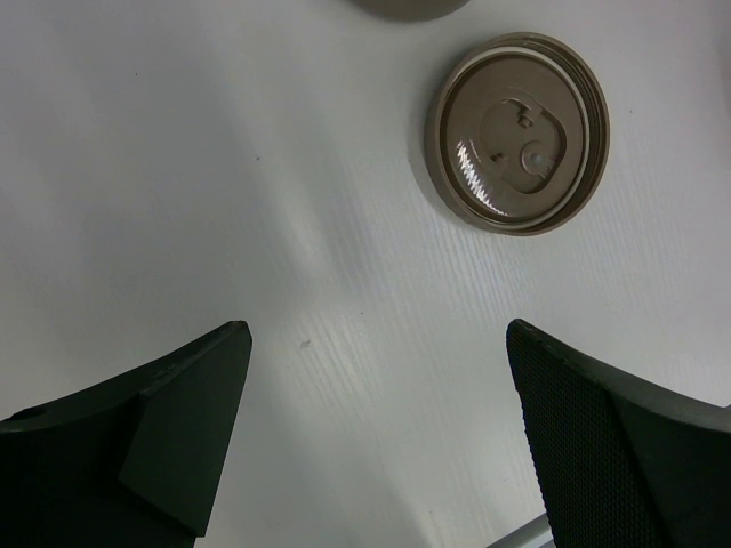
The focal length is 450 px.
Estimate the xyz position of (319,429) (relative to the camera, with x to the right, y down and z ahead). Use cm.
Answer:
(-3.1, 9.3, 26.6)

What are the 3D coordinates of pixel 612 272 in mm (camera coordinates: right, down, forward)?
(168, -2, 308)

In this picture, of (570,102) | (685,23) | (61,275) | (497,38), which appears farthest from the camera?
(685,23)

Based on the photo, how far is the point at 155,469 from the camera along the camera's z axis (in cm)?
8.9

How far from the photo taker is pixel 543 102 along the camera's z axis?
0.885ft

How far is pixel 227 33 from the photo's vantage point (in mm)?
226

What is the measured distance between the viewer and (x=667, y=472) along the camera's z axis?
6.6 cm

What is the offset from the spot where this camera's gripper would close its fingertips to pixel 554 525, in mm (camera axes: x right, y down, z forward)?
(45, 43, -40)

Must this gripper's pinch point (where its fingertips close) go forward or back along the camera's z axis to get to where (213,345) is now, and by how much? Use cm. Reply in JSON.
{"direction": "back", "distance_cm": 3.0}

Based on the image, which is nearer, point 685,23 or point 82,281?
point 82,281

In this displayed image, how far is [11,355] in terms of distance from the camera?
0.219 meters

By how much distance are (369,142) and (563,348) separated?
6.89 inches

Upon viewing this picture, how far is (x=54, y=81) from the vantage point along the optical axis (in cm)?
21.0

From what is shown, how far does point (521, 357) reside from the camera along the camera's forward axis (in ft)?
0.440

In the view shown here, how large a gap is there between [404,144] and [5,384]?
243 millimetres

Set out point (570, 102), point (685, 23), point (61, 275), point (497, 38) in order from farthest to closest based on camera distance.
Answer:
point (685, 23) > point (570, 102) > point (497, 38) > point (61, 275)

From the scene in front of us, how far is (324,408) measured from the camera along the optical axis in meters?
0.265

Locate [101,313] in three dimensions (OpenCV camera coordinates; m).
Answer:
(-0.139, 0.020, 0.227)

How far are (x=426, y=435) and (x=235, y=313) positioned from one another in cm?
14.3

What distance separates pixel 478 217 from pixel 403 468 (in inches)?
6.50

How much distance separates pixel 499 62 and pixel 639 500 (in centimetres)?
24.8

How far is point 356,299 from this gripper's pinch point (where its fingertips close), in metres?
0.113

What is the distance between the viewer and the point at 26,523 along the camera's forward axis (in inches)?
2.41

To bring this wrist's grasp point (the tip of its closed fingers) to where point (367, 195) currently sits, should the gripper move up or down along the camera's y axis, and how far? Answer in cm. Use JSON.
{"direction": "up", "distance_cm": 6.4}

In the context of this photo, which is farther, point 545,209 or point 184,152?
point 545,209

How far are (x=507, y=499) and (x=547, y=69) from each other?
0.284 m
